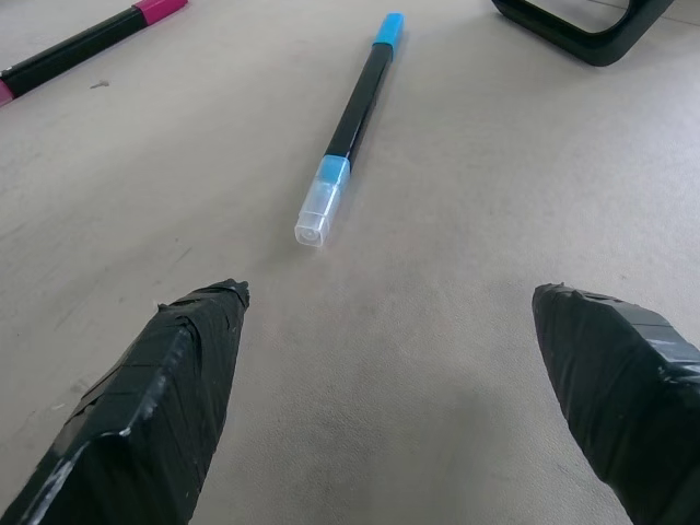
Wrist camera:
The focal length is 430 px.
point column 82, row 217 depth estimate (metres): 0.152
point column 413, row 68 depth estimate (metres): 0.194
point column 593, row 465 depth estimate (metres): 0.075
point column 459, row 417 depth estimate (metres): 0.103
point column 664, row 498 depth estimate (metres): 0.060
point column 574, row 416 depth estimate (metres): 0.081
point column 348, row 496 camera distance (metres): 0.096
d(point column 348, row 496, point column 664, row 498) (metres): 0.060
